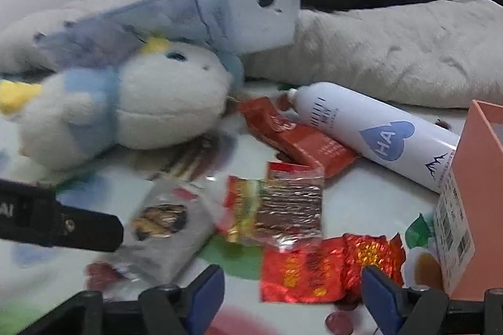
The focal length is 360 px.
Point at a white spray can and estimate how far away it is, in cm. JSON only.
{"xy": [384, 133], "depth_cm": 32.8}
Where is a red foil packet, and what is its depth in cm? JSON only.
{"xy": [301, 142], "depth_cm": 35.4}
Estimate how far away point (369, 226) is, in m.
0.295
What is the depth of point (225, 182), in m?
0.328
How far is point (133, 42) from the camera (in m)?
0.332
